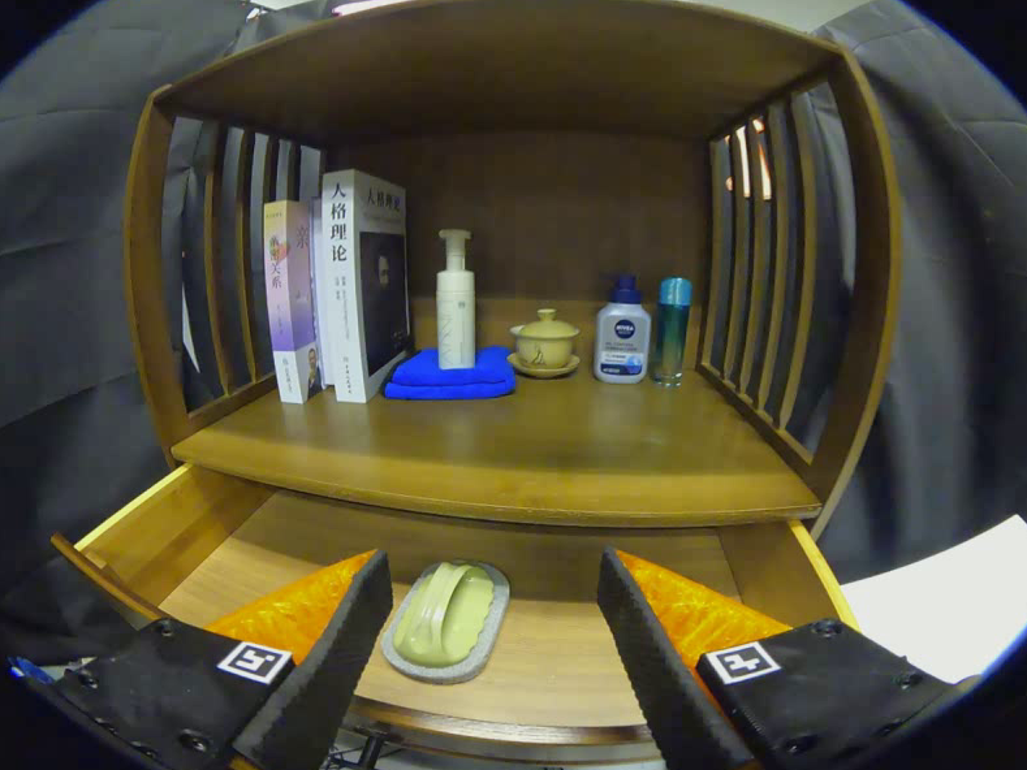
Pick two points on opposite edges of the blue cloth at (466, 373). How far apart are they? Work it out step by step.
Actual size: about 12.7 cm
Opposite edges: (391, 378), (513, 370)
Size in pixels = sqrt((513 - 391)^2 + (378 - 370)^2) = 122 px
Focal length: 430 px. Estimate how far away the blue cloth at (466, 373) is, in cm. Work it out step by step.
Distance = focal length * actual size / size in pixels = 430 * 12.7 / 122 = 44.8 cm
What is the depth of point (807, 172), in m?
0.222
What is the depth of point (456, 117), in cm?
40.3
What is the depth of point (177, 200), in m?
0.649
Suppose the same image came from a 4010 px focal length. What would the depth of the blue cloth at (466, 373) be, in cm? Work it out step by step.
Distance = focal length * actual size / size in pixels = 4010 * 12.7 / 122 = 417.4 cm
